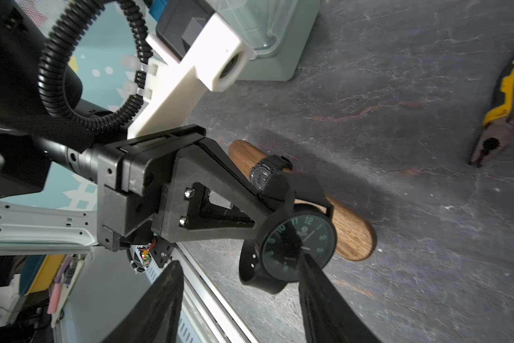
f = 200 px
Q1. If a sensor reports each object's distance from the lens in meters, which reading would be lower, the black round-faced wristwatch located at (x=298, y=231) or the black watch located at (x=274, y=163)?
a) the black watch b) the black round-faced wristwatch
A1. b

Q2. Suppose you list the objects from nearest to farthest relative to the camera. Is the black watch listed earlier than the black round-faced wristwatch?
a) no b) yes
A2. a

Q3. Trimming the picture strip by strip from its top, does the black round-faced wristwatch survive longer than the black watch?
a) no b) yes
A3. b

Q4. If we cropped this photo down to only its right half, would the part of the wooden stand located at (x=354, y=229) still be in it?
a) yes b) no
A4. a

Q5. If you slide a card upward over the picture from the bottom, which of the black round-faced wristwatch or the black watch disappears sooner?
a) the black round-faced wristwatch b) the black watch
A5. a

